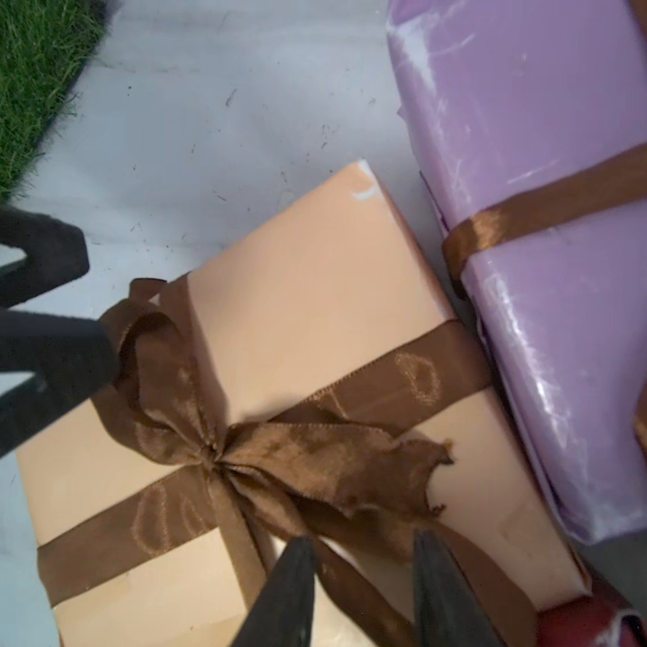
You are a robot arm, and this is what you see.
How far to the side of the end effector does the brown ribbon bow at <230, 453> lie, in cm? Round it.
4 cm left
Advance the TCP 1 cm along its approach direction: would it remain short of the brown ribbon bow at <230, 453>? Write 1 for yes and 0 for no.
1
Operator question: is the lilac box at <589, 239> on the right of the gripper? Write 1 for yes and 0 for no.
1
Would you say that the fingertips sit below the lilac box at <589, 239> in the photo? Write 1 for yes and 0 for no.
1
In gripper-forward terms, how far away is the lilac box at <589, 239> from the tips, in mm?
about 26 mm
